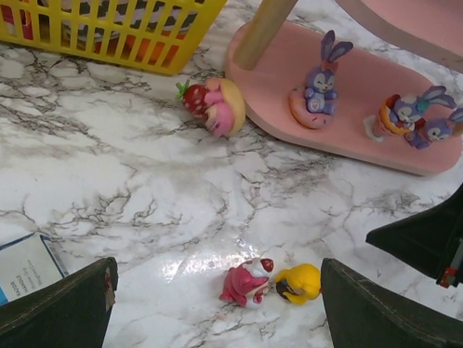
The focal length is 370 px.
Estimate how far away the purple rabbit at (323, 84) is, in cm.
39.1
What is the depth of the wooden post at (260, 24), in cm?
38.4
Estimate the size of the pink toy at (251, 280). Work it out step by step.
True span ≈ 4.3 cm
Opposite edges: (226, 274), (268, 285)
Span in pixels = √((268 − 226)² + (285 − 274)²) = 43 px
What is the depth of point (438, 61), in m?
0.320
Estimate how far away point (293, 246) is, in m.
0.421
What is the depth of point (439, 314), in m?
0.088
